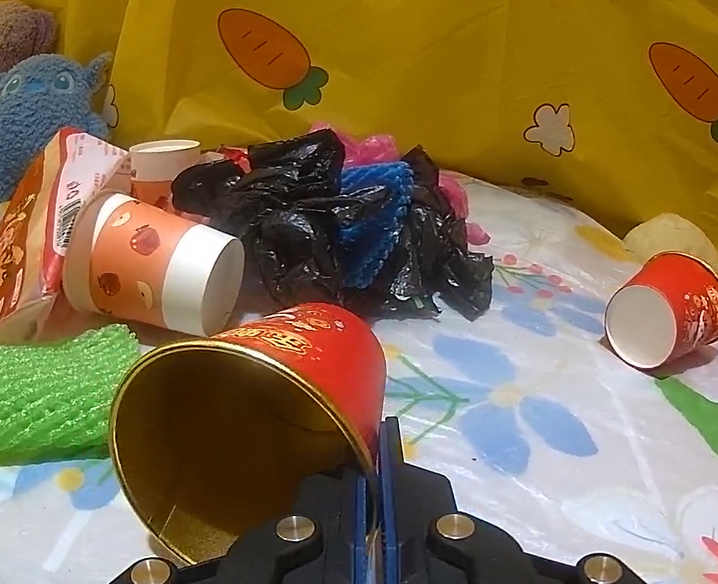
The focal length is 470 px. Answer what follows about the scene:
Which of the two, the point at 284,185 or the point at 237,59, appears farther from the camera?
the point at 237,59

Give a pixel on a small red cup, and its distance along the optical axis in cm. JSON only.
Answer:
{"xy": [672, 311], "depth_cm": 22.0}

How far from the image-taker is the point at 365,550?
7.3 cm

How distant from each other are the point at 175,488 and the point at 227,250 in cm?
12.5

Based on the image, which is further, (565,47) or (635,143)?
(635,143)

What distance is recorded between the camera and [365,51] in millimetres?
497

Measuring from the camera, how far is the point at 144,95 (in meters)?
0.47

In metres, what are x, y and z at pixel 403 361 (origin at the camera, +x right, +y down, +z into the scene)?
(0.022, 0.035, 0.233)

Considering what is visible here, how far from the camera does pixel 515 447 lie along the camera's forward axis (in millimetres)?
182

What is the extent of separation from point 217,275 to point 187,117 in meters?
0.37

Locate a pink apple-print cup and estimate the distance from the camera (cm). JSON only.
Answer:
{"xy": [144, 263], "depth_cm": 20.6}

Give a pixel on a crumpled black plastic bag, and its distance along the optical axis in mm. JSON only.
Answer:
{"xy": [294, 219], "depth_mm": 221}

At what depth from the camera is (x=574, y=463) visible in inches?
6.87

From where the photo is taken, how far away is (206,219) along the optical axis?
25.1 centimetres

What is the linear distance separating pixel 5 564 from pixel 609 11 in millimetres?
721

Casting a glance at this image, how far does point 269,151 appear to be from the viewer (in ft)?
0.79

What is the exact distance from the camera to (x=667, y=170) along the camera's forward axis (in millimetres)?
531

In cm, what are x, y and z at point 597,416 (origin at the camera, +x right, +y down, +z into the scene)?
(11.7, 6.0, 20.4)

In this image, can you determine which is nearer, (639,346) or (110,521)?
(110,521)

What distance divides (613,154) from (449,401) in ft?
1.50
